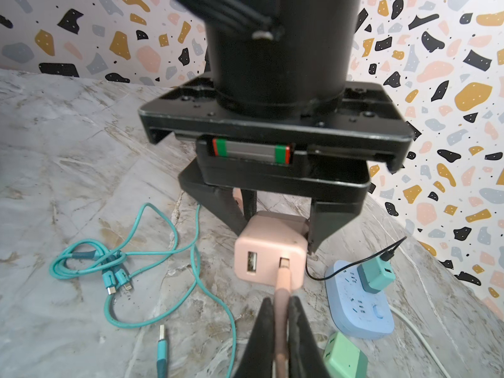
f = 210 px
- Tell me how the hand must move, in its own frame, to be at the blue power strip. (Unit: m)
- 0.109 m right, 0.193 m down and 0.133 m forward in the hand's frame.
- Tell me how the hand must move, in its own frame, to be at the pink adapter. (Unit: m)
- 0.007 m left, 0.011 m up and 0.030 m forward in the hand's frame.
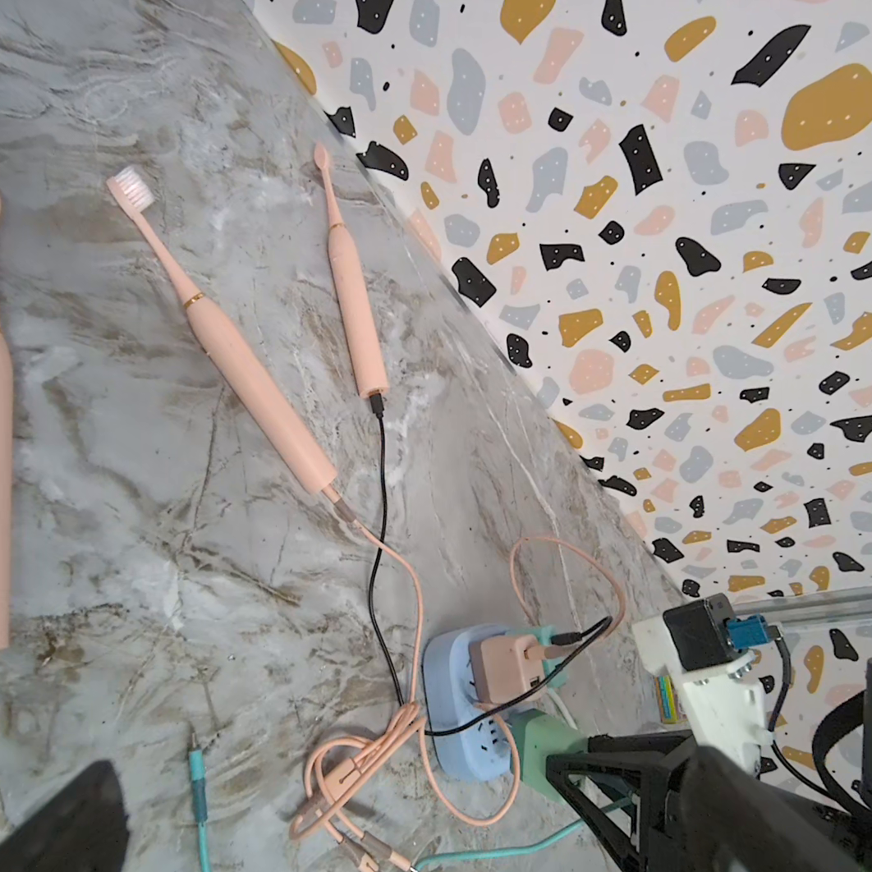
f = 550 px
- Tell me how the hand must move, in its own frame, to be at the pink electric toothbrush located at (x=341, y=244). (Unit: m)
- 0.043 m left, 0.040 m up and 0.413 m forward in the hand's frame.
